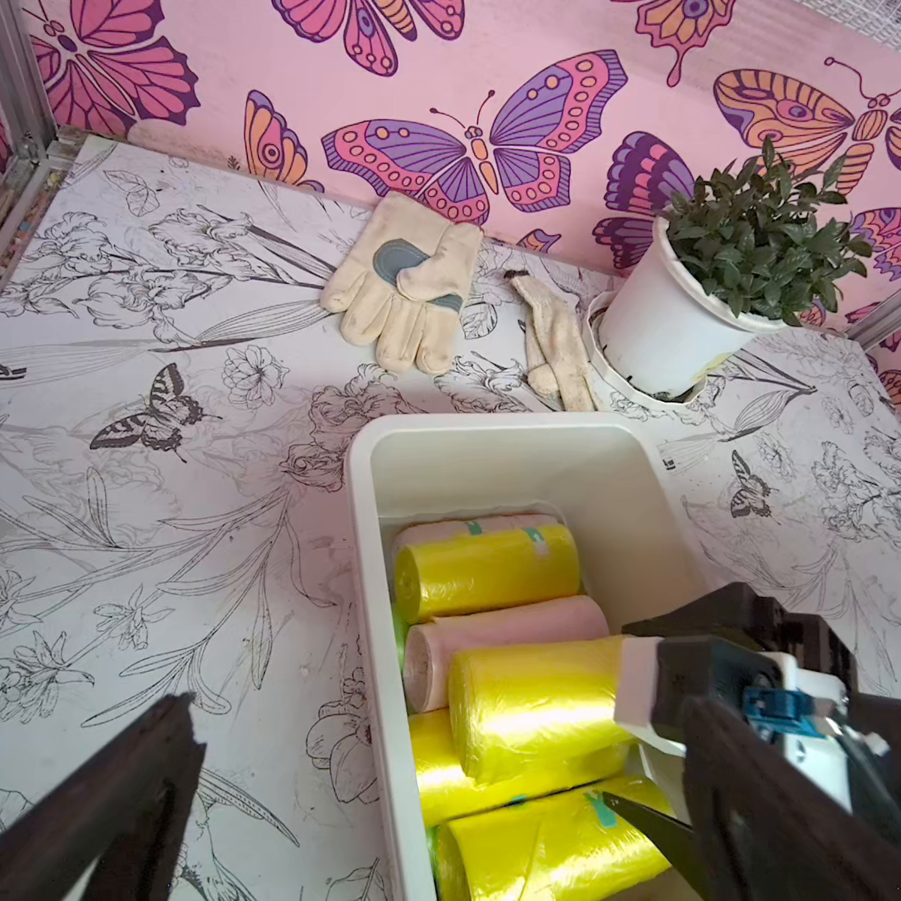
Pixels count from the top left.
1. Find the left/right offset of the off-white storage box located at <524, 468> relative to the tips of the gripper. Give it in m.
0.058 m right
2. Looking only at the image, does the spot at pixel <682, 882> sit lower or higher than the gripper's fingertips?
lower
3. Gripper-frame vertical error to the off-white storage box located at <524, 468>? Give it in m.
0.089 m down
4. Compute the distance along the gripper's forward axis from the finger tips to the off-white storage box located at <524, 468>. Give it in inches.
9.8 in
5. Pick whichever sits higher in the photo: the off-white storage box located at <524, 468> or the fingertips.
the off-white storage box located at <524, 468>
